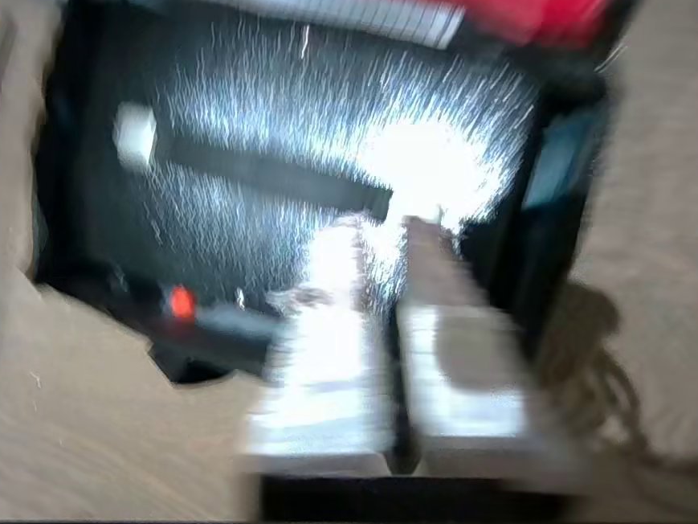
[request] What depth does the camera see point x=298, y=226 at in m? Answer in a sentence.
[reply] Relative to the camera, point x=298, y=226 sits at a depth of 0.292 m.
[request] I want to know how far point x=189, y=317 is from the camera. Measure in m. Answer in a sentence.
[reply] In camera coordinates, point x=189, y=317 has a depth of 0.311 m.
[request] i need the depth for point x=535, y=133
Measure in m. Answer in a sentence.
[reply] Along the camera's viewing axis, point x=535, y=133 is 0.264 m out.
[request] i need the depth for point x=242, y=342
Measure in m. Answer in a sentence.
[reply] From the viewpoint of this photo, point x=242, y=342 is 0.300 m away.
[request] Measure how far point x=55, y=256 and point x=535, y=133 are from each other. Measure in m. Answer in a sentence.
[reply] From point x=55, y=256 to point x=535, y=133 it is 0.288 m.
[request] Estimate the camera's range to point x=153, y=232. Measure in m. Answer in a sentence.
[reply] Along the camera's viewing axis, point x=153, y=232 is 0.312 m out.
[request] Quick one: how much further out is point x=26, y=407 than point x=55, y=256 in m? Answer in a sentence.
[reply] The depth gap between point x=55, y=256 and the farther point x=26, y=407 is 0.209 m.
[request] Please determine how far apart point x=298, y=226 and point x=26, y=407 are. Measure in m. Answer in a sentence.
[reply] Point x=26, y=407 lies at a distance from point x=298, y=226 of about 0.420 m.
